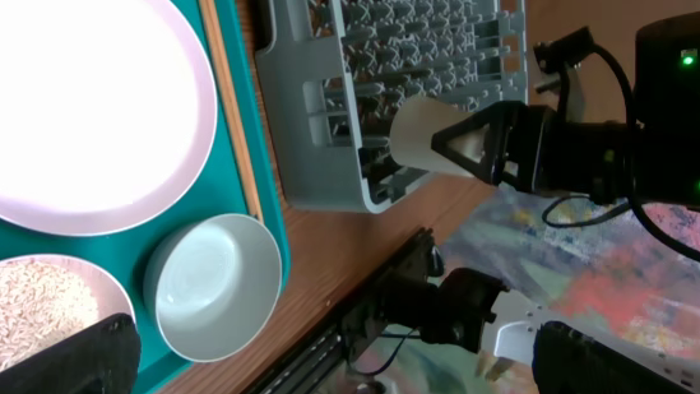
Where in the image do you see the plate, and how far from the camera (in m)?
(63, 87), 0.269 m

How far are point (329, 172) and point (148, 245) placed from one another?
17.0 centimetres

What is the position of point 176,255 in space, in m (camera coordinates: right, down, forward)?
(-0.145, 0.049, 0.342)

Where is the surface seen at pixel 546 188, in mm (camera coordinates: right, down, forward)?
(153, -7, 327)

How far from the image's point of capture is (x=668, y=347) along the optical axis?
904 mm

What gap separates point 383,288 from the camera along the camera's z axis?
548 millimetres

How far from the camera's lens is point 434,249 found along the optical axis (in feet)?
2.20

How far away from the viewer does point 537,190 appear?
319 mm

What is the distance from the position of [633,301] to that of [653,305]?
0.04 metres

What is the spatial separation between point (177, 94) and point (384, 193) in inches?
8.77

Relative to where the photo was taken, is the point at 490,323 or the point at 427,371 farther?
the point at 427,371

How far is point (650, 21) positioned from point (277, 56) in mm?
685

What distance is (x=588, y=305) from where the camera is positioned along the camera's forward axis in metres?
0.98

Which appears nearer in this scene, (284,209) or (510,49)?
(284,209)

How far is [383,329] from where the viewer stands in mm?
560

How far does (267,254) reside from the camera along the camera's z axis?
38.1 centimetres

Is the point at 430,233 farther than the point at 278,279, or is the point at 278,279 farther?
the point at 430,233

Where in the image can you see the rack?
(389, 74)

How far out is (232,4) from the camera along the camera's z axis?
13.94 inches
